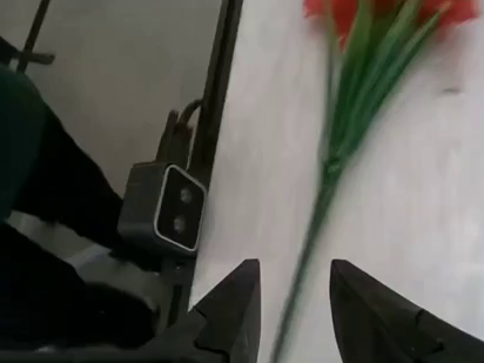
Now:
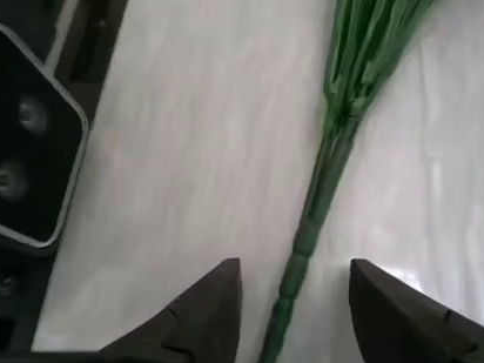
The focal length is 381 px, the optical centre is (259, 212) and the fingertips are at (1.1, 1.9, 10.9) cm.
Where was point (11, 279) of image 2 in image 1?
[179, 267]
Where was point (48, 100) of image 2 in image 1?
[191, 188]
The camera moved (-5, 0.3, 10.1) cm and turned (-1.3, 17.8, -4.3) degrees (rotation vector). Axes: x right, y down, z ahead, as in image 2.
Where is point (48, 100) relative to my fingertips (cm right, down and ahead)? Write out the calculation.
In image 1: (191, 188)
Lens distortion: small
Corrected for the turn = (191, 188) rotated by (1.3, -17.8, 4.3) degrees = (60, 166)
Parallax in y = 166 - 100 = 66 px
Pixels from centre = 166 - 212 = -46 px
Depth = (focal length * move down - pixels from centre * move ahead) / parallax = (381 * 0.3 - (-46) * 10.1) / 66 = (114.3 - (-464.6)) / 66 = 578.9 / 66 = 8.8 cm
Right of the camera = (x - centre x) * depth / focal length = (48 - 259) * 8.8 / 381 = -4.9 cm
Down from the camera = (y - centre y) * depth / focal length = (100 - 212) * 8.8 / 381 = -2.6 cm
Offset = (right, down, depth) - fingertips = (-4.9, -2.6, 8.8) - (1.1, 1.9, 10.9) = (-6.0, -4.5, -2.1) cm
Between the fingers? no
